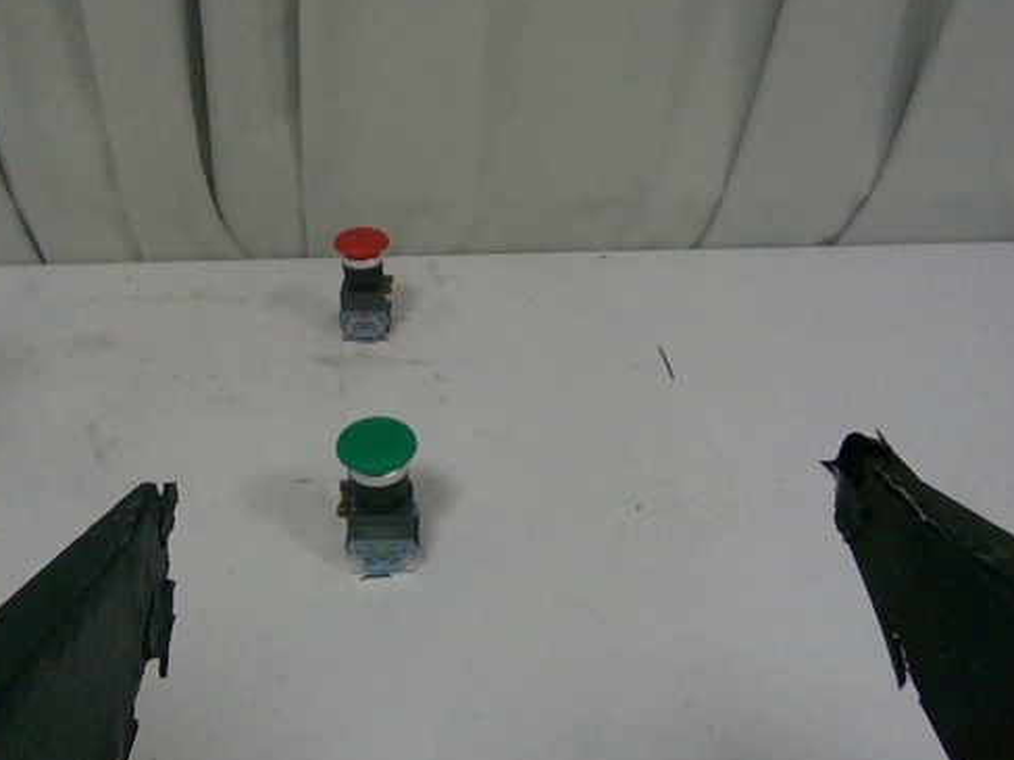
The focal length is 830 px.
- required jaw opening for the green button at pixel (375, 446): 37 mm.
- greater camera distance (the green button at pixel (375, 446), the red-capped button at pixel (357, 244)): The red-capped button.
